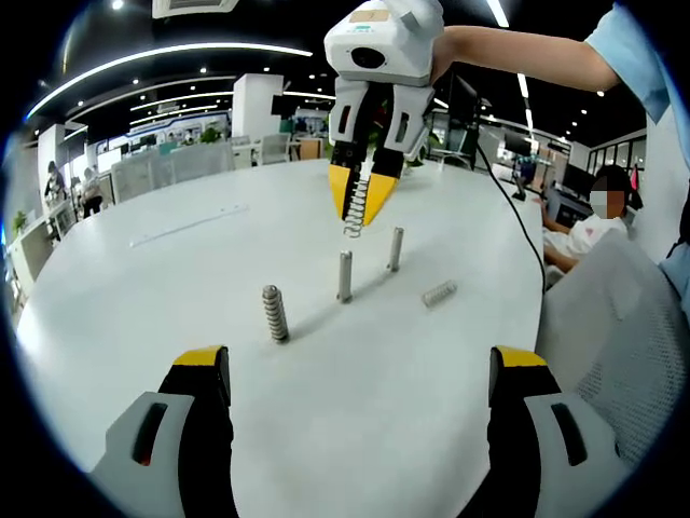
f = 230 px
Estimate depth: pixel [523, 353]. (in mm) The depth is 83 mm.
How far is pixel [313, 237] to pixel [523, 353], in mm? roughly 329 mm
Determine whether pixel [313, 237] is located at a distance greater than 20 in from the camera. No.
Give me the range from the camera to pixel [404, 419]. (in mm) Close to 130 mm.
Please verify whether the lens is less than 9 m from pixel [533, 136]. Yes.
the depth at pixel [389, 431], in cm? 12.1 cm, roughly.
